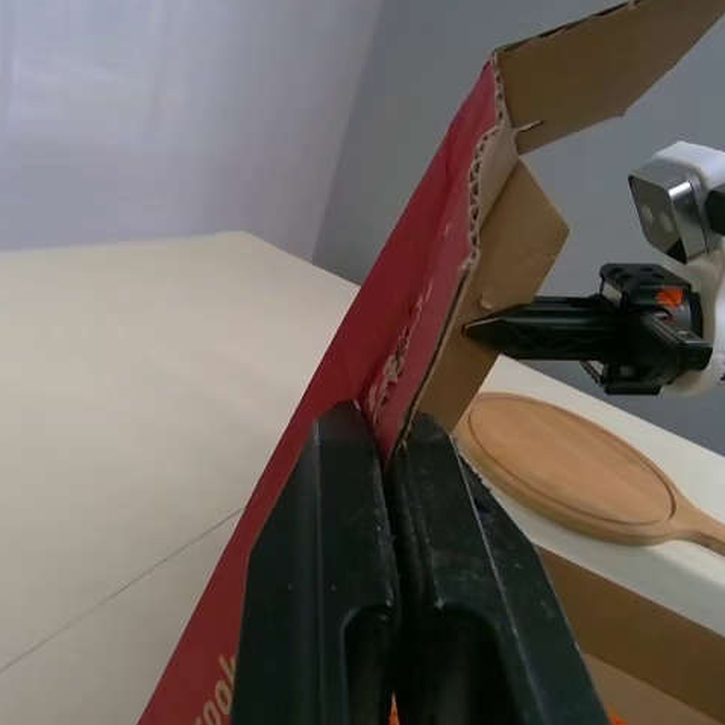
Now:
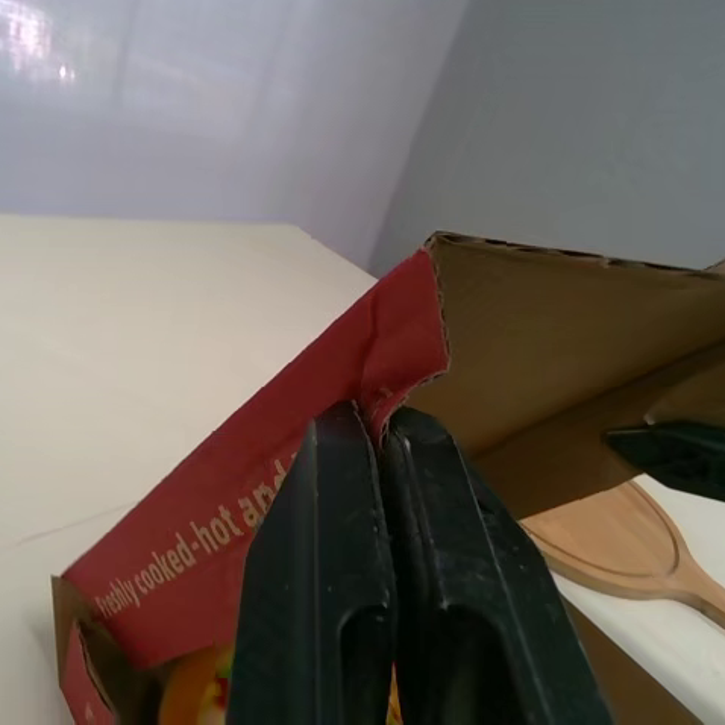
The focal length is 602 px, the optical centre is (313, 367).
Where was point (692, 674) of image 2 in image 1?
[712, 602]
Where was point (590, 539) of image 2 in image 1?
[599, 496]
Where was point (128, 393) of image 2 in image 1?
[150, 426]
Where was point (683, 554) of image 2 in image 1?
[677, 497]
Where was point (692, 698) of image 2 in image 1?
[718, 624]
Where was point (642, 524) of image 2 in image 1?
[636, 475]
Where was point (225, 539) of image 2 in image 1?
hidden
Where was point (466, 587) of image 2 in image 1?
on the gripper
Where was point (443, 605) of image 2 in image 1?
on the gripper
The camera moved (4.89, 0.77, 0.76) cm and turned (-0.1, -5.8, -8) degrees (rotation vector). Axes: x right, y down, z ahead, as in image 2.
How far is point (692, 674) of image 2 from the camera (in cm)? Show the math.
Same point in image 1: (712, 602)
Lens distortion: small
Without the rotation = (712, 602) rotated by (0.1, 5.8, 8) degrees = (765, 680)
Parallax in x = 765 - 692 = 73 px
Pixels from centre = 765 - 313 = 452 px
Depth = (focal length * move right - pixels from centre * move ahead) / parallax = (602 * 4.89 - 452 * 0.76) / 73 = (2943.78 - 343.52) / 73 = 2600.26 / 73 = 35.6 cm
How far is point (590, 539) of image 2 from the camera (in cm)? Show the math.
Same point in image 1: (599, 496)
Lens distortion: small
Without the rotation = (599, 496) rotated by (0.1, 5.8, 8) degrees = (655, 547)
Parallax in x = 655 - 590 = 65 px
Pixels from centre = 655 - 313 = 342 px
Depth = (focal length * move right - pixels from centre * move ahead) / parallax = (602 * 4.89 - 342 * 0.76) / 65 = (2943.78 - 259.92) / 65 = 2683.86 / 65 = 41.3 cm
